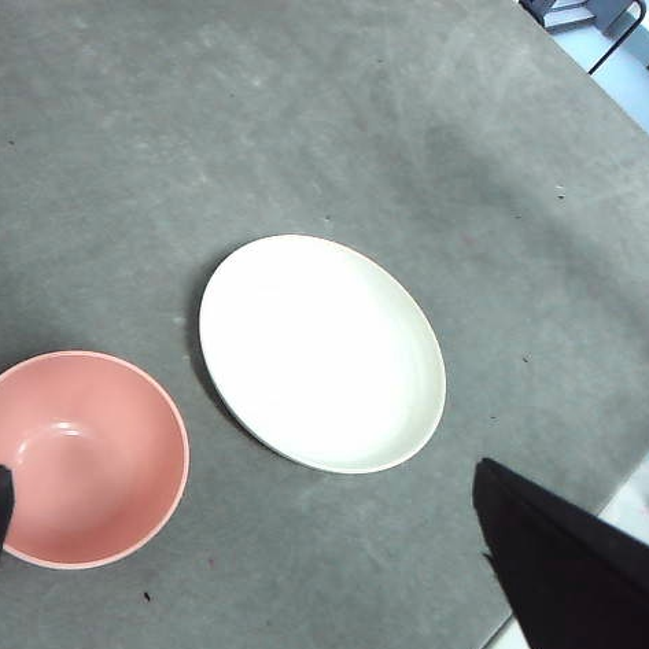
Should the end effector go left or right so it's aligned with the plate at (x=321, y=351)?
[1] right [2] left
1
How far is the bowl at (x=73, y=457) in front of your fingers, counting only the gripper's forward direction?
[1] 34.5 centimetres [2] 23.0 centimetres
2
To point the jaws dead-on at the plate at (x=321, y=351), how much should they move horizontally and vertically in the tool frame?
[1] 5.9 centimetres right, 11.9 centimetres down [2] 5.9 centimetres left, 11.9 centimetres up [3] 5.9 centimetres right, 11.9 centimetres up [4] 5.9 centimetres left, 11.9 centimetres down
1
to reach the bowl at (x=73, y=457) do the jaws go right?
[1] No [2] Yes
1
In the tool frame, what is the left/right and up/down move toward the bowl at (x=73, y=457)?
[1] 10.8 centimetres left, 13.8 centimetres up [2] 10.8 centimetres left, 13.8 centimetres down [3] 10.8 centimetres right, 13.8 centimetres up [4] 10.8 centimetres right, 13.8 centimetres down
2
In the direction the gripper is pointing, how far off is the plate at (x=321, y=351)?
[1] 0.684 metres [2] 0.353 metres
2
